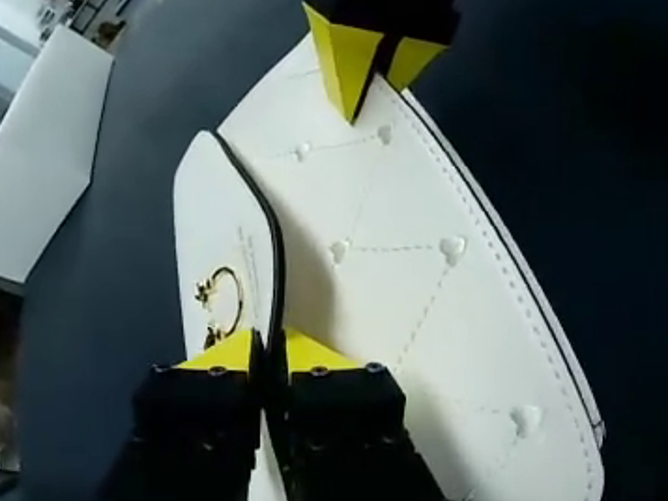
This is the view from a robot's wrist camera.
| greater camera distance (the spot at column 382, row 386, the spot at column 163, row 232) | spot at column 163, row 232 |
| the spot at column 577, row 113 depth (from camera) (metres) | 0.137 |
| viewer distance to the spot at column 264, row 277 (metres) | 0.129 |
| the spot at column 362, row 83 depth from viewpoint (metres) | 0.128 |
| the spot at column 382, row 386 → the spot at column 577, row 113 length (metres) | 0.136 |
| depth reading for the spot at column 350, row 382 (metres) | 0.084 |
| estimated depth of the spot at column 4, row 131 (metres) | 0.346 |
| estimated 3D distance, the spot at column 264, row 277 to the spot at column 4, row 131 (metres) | 0.460 |
